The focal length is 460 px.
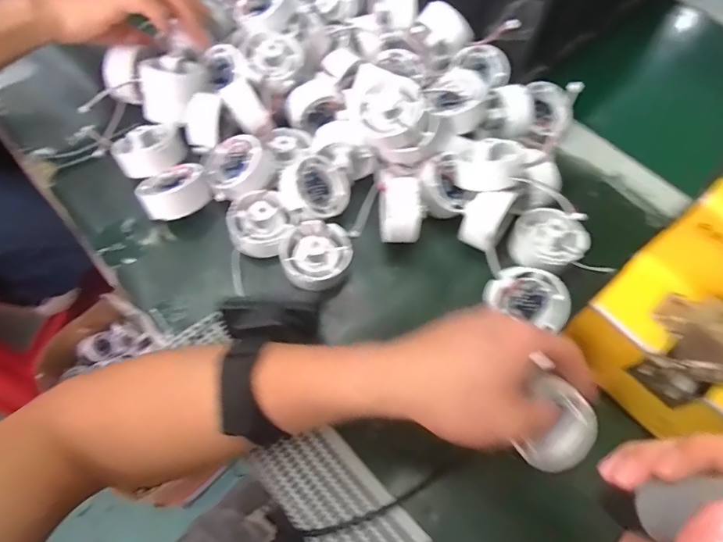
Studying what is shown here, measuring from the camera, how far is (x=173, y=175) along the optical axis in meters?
0.413

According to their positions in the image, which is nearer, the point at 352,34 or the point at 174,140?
the point at 174,140

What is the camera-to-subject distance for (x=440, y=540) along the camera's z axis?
31.2cm

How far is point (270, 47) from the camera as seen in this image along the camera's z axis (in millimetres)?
416

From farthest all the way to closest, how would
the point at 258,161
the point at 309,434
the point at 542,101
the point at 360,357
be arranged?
the point at 542,101 > the point at 258,161 > the point at 309,434 > the point at 360,357

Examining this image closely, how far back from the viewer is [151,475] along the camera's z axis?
28.8 centimetres

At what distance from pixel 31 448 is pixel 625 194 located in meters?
0.503

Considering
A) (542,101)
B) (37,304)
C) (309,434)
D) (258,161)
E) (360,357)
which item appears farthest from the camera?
(37,304)

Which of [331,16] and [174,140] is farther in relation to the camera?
[331,16]

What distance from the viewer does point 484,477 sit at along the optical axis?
0.334 m

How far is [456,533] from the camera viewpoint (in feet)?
1.036

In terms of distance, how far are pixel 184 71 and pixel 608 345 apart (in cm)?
42.8

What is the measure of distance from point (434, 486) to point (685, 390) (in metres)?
0.173

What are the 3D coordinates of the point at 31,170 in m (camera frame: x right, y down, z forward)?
(-0.323, -0.098, 0.452)

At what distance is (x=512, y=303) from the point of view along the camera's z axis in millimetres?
356

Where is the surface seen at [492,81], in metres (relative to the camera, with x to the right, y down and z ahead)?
(0.133, -0.193, 0.470)

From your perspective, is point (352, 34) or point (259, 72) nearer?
point (259, 72)

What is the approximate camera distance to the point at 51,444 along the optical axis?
0.269 meters

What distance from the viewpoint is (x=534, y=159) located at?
38.7cm

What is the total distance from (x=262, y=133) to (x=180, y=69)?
9.5 centimetres

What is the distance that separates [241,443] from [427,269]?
7.98 inches

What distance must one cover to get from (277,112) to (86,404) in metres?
0.289

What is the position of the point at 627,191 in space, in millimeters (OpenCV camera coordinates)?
(253, -76, 441)
